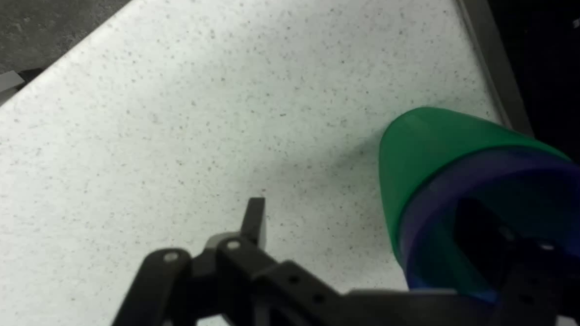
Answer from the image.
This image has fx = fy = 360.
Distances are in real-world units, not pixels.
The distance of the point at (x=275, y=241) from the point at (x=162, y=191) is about 8 centimeters.
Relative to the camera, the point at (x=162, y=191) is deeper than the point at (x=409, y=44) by 4 centimeters.
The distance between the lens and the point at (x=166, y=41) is 19 centimeters.
